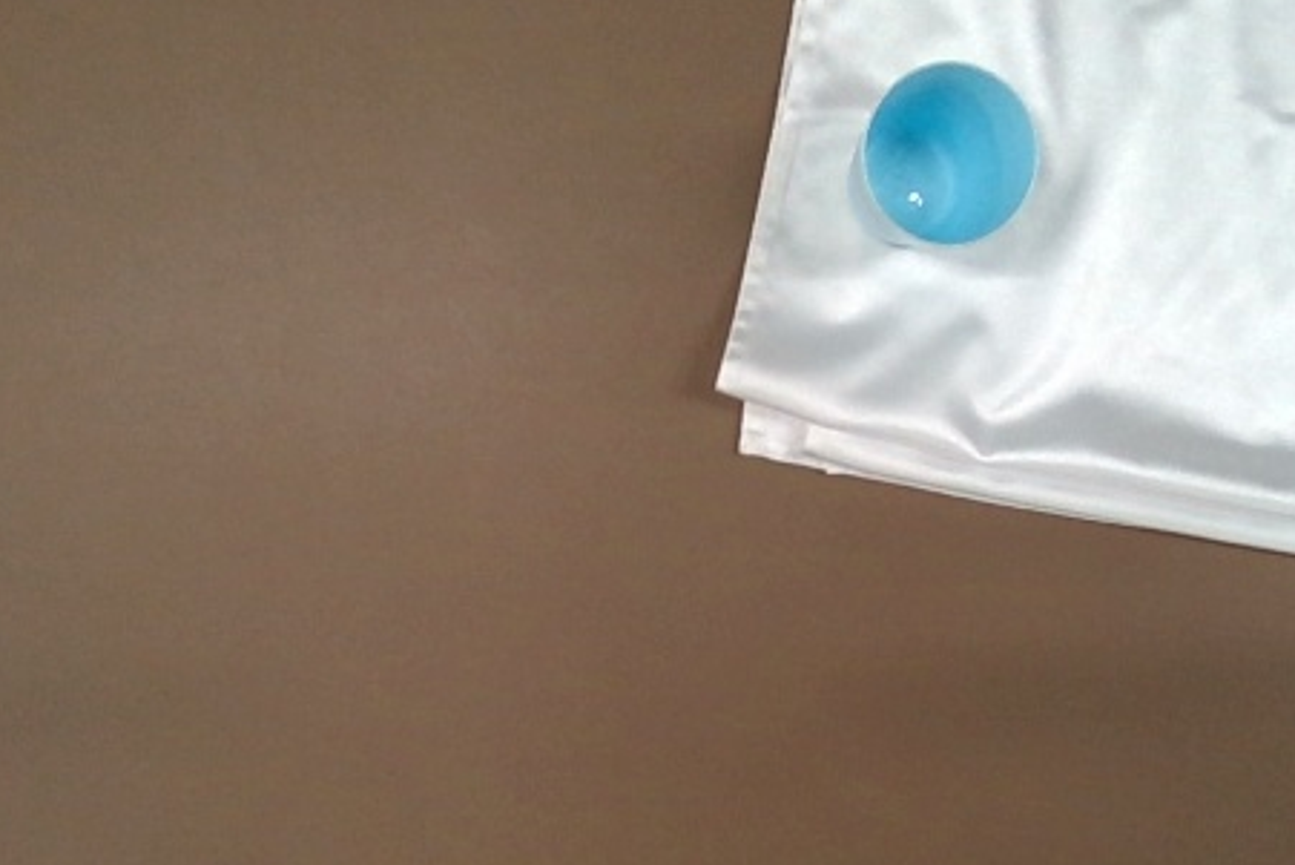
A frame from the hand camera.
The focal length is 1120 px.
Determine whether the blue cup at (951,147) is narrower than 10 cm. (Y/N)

Y

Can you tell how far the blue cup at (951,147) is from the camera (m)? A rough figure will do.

0.52 m

